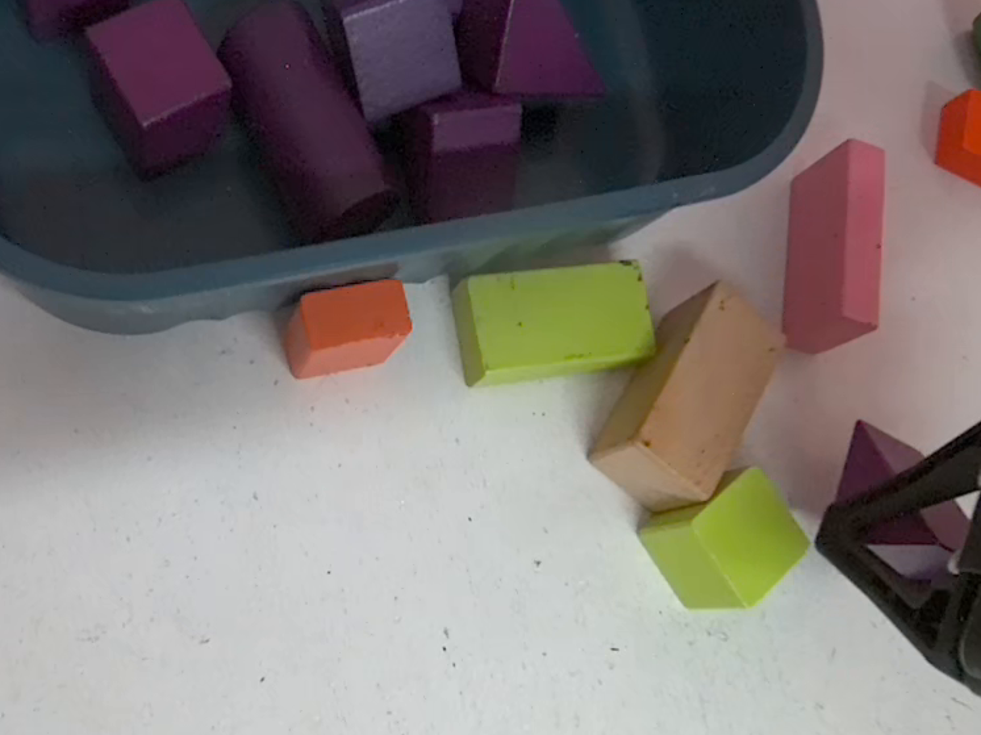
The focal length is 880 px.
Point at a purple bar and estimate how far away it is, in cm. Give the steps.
Position in the image: (297, 109)
Edge pixels: (259, 144), (352, 100)
Size in the image = sqrt((352 - 259)^2 + (144 - 100)^2) = 103 px
True size ≈ 2.8 cm
Depth = focal length * true size / size in the image = 880 * 2.8 / 103 = 23.9 cm
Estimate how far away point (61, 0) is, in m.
0.240
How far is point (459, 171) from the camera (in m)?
0.261
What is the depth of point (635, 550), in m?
0.278
